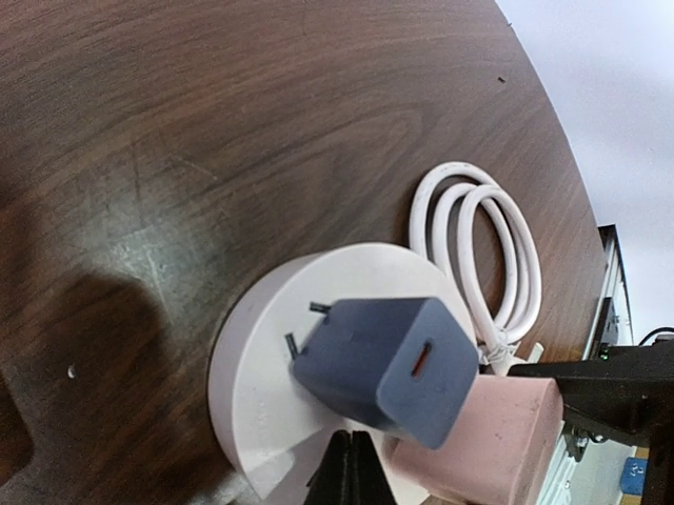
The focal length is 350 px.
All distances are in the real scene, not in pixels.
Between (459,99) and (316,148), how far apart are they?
12.6cm

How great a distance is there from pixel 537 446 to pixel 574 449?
287 millimetres

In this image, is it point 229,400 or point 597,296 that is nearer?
point 229,400

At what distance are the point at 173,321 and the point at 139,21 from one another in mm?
112

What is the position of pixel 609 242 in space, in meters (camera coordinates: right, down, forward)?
(0.376, -0.029, 0.412)

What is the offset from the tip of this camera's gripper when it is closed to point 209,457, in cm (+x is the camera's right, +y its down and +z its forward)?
(-4.7, 1.2, 0.7)

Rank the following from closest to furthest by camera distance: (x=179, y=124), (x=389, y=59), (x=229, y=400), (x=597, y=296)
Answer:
(x=229, y=400) < (x=179, y=124) < (x=389, y=59) < (x=597, y=296)

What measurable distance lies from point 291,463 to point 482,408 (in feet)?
0.181

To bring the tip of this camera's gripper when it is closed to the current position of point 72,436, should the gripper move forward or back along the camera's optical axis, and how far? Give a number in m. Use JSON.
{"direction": "back", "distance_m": 0.017}

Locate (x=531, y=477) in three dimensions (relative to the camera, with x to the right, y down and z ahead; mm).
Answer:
(51, 59, 76)

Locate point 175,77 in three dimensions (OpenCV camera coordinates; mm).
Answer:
(-61, -67, 106)

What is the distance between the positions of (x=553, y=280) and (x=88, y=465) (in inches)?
12.39

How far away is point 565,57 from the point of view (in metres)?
0.298

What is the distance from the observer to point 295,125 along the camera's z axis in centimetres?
13.3

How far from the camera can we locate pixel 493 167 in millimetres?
219

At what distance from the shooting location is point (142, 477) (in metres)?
0.086

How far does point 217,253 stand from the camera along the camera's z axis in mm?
111

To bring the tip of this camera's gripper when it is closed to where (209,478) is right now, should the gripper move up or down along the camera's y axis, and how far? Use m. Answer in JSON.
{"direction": "down", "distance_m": 0.020}

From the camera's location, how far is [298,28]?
13.9cm

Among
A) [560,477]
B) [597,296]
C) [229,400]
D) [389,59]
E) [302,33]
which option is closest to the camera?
[229,400]

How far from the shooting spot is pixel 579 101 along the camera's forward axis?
320 mm

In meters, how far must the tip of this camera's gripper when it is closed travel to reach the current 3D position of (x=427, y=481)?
0.025

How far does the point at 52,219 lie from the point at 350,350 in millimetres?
94

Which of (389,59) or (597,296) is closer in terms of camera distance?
(389,59)

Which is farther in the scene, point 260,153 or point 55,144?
point 260,153

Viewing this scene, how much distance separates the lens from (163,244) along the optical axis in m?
0.101

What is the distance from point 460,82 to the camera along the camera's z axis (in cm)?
21.1
